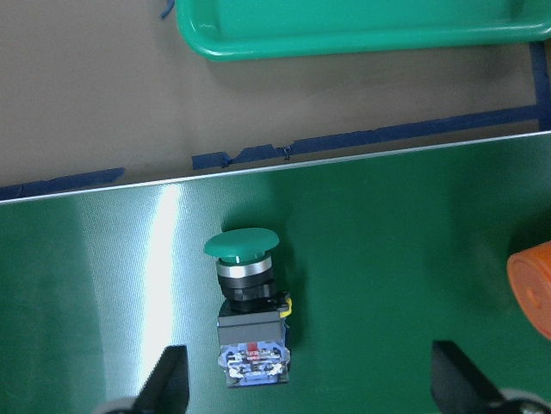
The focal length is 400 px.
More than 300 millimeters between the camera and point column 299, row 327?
Nope.
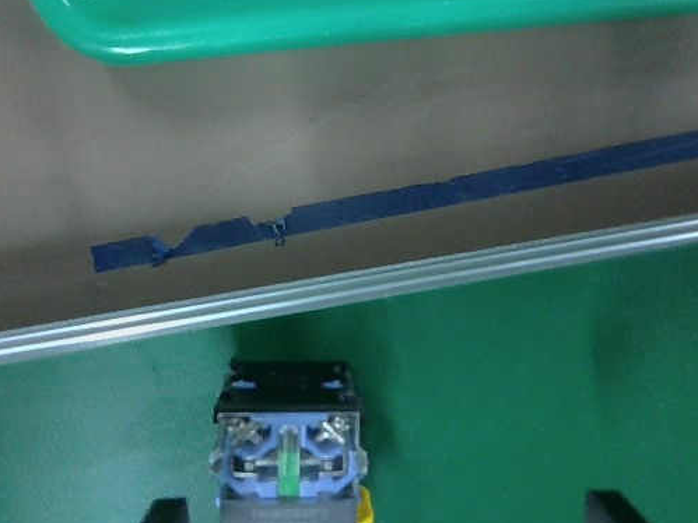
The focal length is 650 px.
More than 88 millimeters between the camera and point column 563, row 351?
Yep.
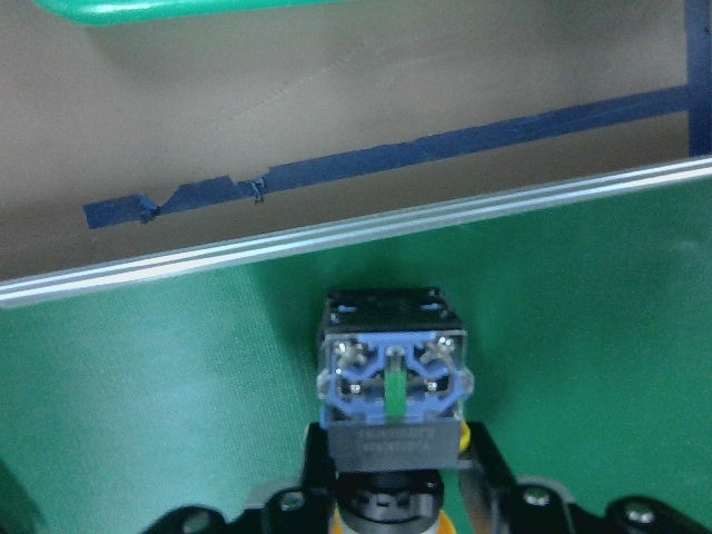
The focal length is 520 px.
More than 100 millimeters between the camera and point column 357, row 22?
Yep.
